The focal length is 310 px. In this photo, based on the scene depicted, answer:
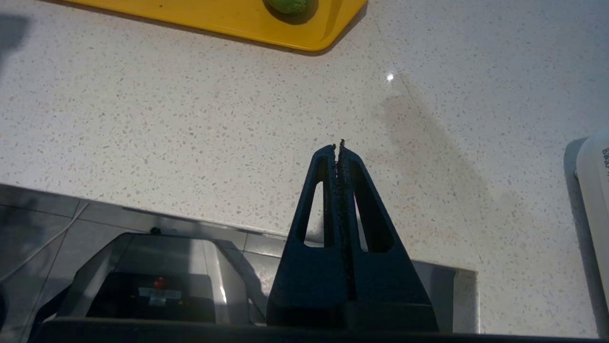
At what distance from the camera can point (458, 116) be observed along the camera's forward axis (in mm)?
325

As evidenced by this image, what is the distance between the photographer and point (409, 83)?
13.09 inches

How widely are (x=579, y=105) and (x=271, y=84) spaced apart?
13.57 inches

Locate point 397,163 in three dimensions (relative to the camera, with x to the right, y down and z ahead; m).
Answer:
(0.090, -0.009, 0.304)

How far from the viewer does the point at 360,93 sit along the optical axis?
0.324 meters

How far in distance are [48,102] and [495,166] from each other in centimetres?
44.5

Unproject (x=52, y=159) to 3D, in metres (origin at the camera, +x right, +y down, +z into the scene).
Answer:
(-0.231, -0.013, 0.277)

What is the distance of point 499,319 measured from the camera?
0.267 meters

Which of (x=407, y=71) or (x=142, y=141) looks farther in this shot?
(x=407, y=71)

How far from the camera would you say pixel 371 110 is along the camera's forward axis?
12.56 inches

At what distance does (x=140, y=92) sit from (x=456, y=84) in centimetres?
33.3

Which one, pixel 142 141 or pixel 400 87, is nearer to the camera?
pixel 142 141

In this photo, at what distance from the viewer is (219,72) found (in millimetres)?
317

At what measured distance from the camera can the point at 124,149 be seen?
28.5 cm

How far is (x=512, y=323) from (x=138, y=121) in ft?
1.275

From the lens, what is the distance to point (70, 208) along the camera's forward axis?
42.27 inches

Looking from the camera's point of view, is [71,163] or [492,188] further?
[492,188]

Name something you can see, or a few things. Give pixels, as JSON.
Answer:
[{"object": "lime", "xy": [290, 5]}]
